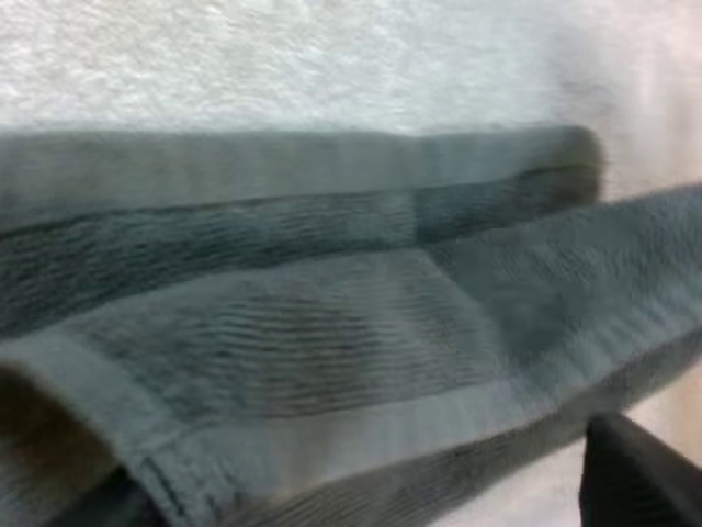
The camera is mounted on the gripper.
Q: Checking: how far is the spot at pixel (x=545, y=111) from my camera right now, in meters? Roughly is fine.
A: In this image, the depth of the spot at pixel (x=545, y=111) is roughly 0.28 m.
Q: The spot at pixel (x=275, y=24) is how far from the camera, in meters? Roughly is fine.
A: Along the camera's viewing axis, the spot at pixel (x=275, y=24) is 0.17 m out.
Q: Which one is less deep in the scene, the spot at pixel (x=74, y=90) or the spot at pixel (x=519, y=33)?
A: From the camera's viewpoint, the closer of the spot at pixel (x=74, y=90) and the spot at pixel (x=519, y=33) is the spot at pixel (x=74, y=90).
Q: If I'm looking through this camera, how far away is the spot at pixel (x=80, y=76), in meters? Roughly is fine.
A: From where the picture was taken, the spot at pixel (x=80, y=76) is about 0.14 m away.
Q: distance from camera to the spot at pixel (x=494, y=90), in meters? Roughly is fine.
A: From the lens, the spot at pixel (x=494, y=90) is about 0.25 m away.
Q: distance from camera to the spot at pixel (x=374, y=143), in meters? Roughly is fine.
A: The scene depth at the spot at pixel (x=374, y=143) is 0.18 m.
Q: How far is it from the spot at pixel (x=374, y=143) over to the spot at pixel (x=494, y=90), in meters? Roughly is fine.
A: As the crow flies, the spot at pixel (x=374, y=143) to the spot at pixel (x=494, y=90) is 0.09 m.
